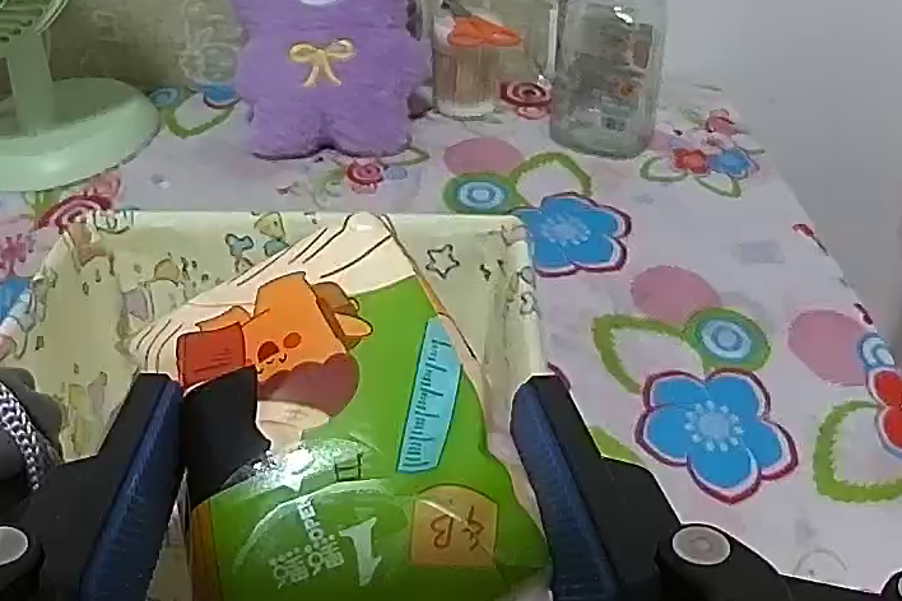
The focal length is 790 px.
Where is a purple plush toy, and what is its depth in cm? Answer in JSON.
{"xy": [329, 66], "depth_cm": 54.5}
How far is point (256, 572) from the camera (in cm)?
9.6
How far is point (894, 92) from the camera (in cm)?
64.6
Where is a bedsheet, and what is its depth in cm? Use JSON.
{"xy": [705, 331], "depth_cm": 38.7}
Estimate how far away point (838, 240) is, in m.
0.737
